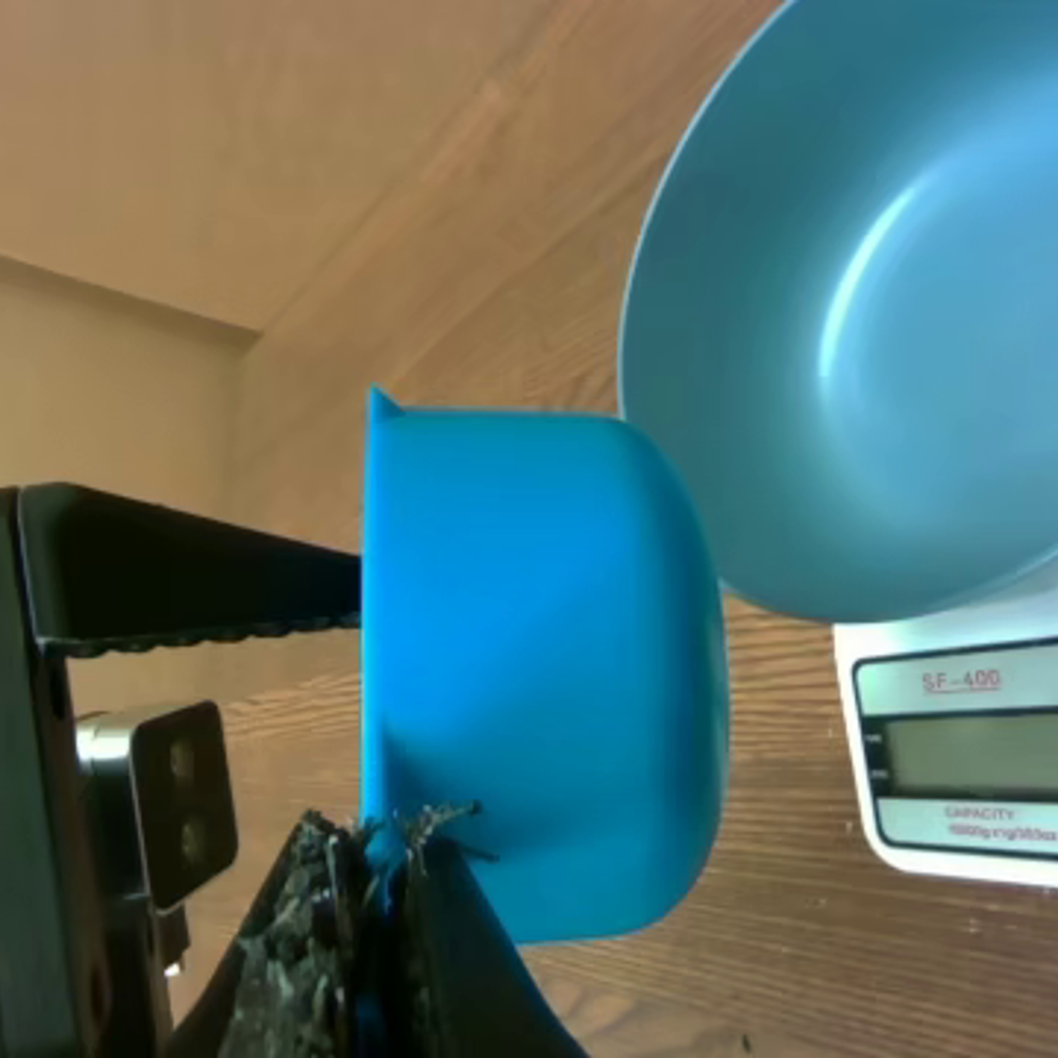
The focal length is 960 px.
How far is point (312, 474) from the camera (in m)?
0.76
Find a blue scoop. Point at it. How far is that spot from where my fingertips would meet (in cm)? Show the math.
Where the fingertips would meet: pixel (395, 873), depth ≈ 9.5 cm
Blue scoop: pixel (545, 636), depth ≈ 10.9 cm
Ahead = object depth - fingertip depth = 10.9 - 9.5 = 1.4 cm
Right of the fingertips ≈ 1.7 cm
Down from the fingertips ≈ -2.2 cm
Distance = √(ahead² + right² + down²) = √(1.4² + 1.7² + (-2.2)²) = 3.1 cm
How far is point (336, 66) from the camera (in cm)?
59.9
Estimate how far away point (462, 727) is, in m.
0.11
